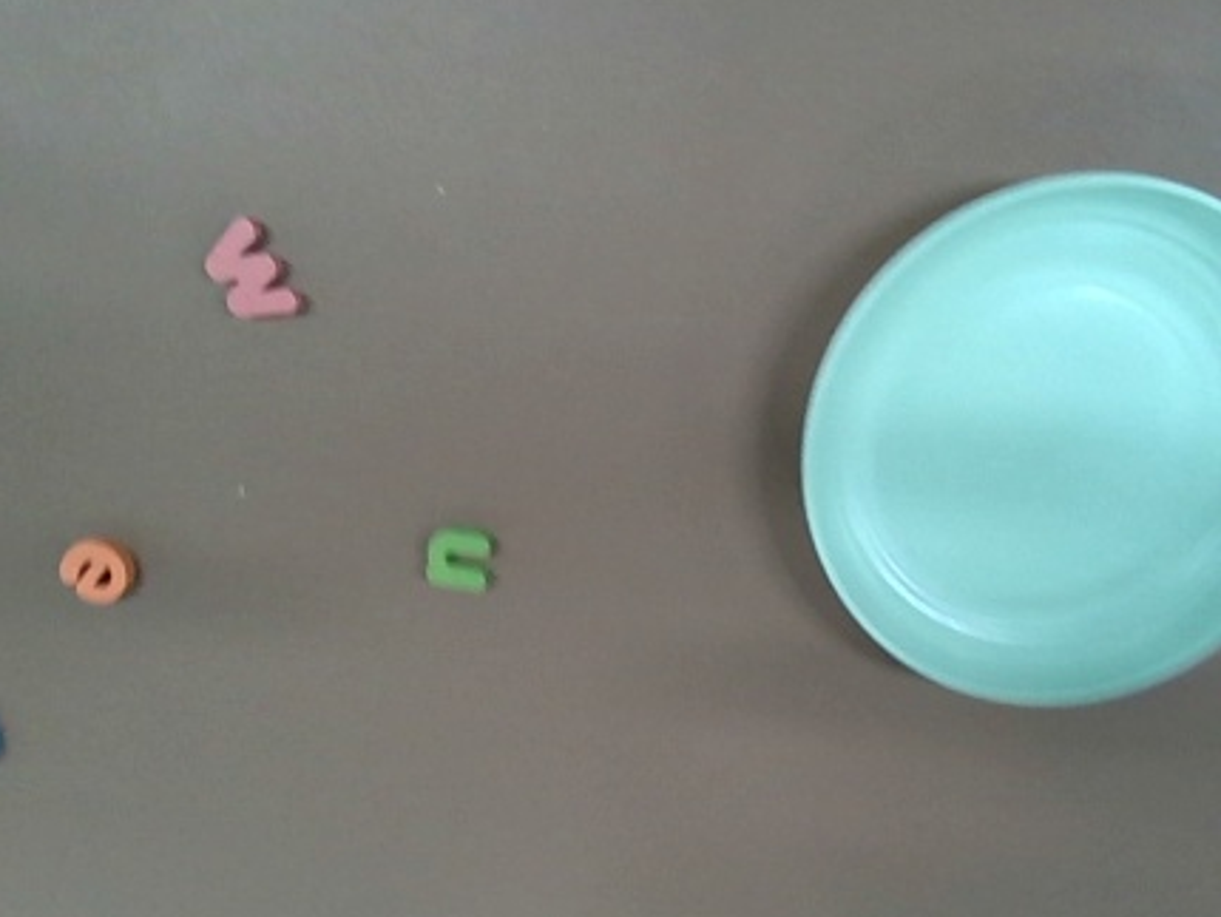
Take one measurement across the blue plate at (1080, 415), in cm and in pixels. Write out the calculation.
True size ≈ 19.8 cm
Edges: (1074, 174), (1074, 702)
Size in the image = 702 - 174 = 528 px
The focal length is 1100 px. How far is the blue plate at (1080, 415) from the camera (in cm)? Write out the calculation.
Distance from the camera = focal length * true size / size in the image = 1100 * 19.8 / 528 = 41.2 cm
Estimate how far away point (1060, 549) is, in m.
0.433
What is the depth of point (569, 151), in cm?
39.0
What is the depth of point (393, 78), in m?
0.382
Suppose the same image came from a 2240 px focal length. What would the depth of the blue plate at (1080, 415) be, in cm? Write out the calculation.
Distance from the camera = focal length * true size / size in the image = 2240 * 19.8 / 528 = 84.0 cm
